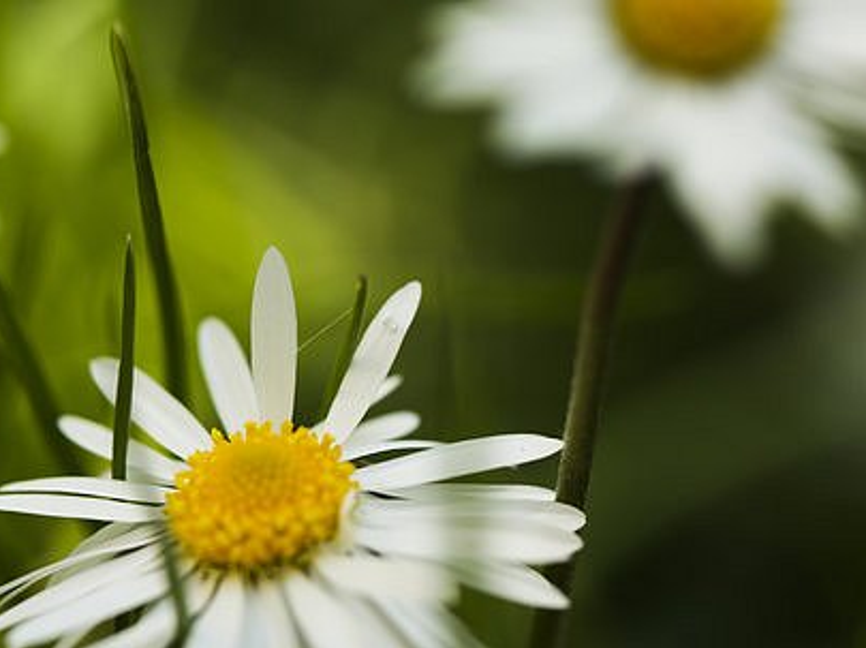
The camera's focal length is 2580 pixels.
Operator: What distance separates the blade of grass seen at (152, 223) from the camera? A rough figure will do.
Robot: The camera is 11 centimeters from the blade of grass seen at (152, 223).
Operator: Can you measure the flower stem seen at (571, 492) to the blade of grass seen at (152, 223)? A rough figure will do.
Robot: Best guess: 2 centimeters.
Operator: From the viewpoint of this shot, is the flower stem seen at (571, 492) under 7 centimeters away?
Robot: no
